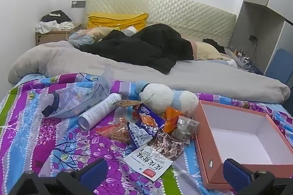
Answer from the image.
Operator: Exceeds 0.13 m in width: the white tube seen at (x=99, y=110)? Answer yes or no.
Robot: no
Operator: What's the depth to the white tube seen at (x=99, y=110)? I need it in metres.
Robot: 0.607 m
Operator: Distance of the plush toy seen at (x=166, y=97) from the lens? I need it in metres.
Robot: 0.694 m
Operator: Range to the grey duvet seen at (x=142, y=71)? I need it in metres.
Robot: 0.913 m
